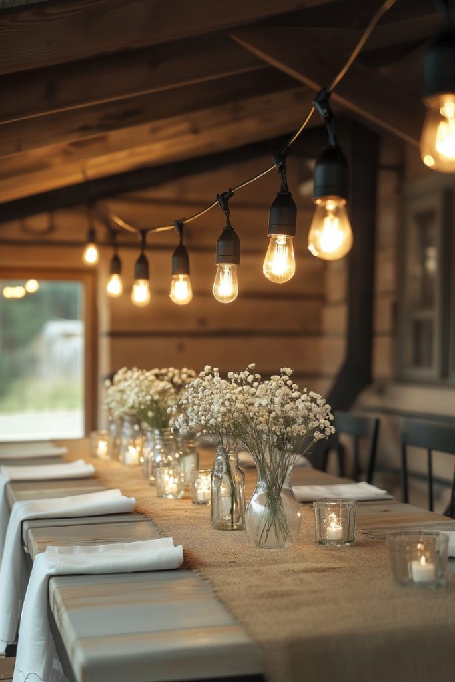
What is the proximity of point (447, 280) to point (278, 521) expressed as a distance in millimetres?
3179

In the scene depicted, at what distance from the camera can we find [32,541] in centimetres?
210

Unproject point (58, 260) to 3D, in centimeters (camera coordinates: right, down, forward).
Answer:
(-111, -53, 521)

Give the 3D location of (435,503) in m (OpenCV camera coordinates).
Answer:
(1.22, 0.95, 4.64)

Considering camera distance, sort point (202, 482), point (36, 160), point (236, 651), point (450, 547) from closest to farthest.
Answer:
point (236, 651) → point (450, 547) → point (202, 482) → point (36, 160)

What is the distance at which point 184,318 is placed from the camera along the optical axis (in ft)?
17.7

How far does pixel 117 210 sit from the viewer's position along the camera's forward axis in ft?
17.2

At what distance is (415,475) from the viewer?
487 cm

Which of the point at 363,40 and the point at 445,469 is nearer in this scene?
the point at 363,40

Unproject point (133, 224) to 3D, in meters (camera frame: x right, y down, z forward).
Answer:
(-0.62, -0.77, 5.25)

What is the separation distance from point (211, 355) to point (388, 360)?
3.95ft

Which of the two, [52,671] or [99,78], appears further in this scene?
[99,78]

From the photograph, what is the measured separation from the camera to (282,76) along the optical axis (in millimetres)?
4105

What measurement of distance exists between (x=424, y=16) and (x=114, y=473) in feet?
8.00

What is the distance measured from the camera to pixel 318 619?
1483 millimetres

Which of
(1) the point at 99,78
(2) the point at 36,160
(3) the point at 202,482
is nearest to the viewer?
(3) the point at 202,482

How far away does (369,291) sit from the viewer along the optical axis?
17.5 ft

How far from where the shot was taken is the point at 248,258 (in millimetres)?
5551

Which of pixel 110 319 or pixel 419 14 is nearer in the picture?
pixel 419 14

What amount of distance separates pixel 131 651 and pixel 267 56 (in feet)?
8.75

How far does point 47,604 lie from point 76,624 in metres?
0.34

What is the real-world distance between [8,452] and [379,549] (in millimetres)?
2297

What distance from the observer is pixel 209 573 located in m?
1.78
